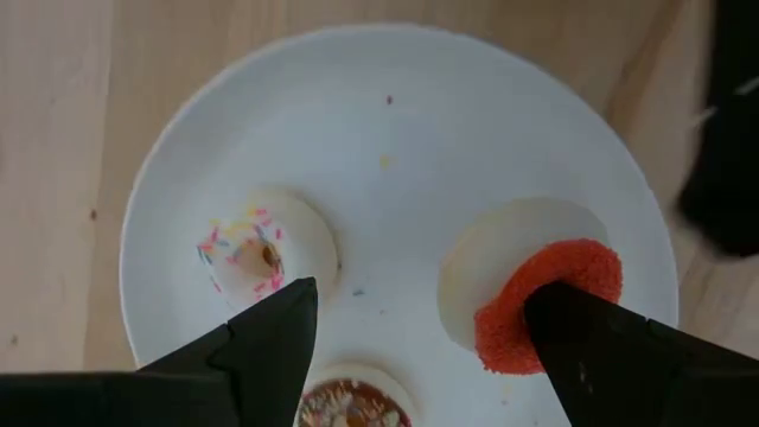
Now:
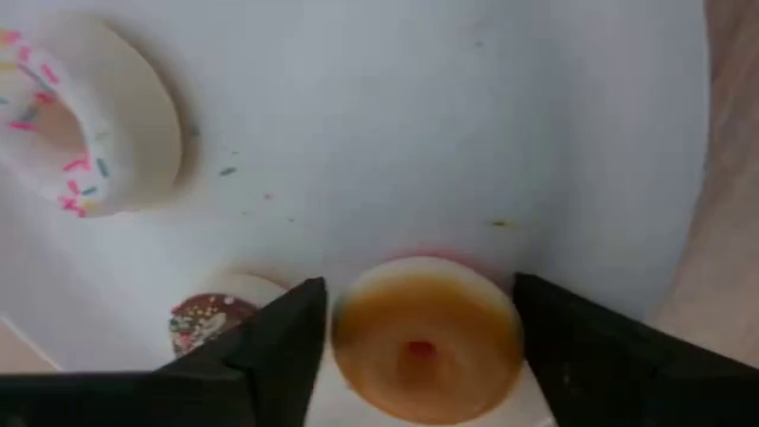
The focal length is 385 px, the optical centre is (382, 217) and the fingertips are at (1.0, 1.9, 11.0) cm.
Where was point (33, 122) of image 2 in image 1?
[239, 259]
